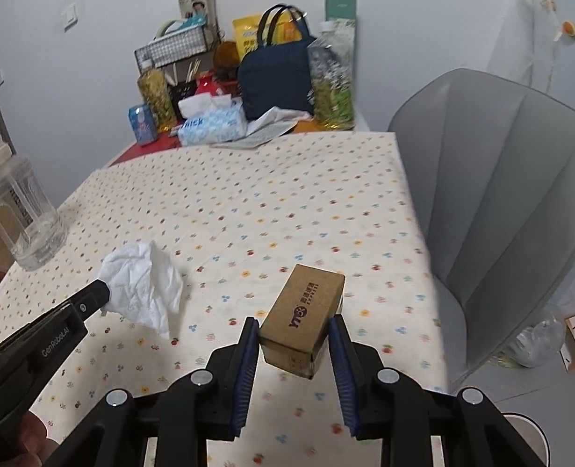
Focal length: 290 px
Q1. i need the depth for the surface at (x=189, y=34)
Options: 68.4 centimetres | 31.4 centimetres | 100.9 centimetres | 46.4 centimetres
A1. 68.4 centimetres

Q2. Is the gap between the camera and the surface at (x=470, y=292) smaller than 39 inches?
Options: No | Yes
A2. Yes

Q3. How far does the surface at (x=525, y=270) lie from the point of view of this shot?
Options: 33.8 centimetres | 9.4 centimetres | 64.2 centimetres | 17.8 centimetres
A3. 33.8 centimetres

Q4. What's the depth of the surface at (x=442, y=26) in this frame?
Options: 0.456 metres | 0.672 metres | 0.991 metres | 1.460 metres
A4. 0.672 metres

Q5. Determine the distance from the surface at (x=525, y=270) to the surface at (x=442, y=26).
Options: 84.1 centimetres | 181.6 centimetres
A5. 84.1 centimetres

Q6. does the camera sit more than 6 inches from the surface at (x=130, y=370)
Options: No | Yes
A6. Yes

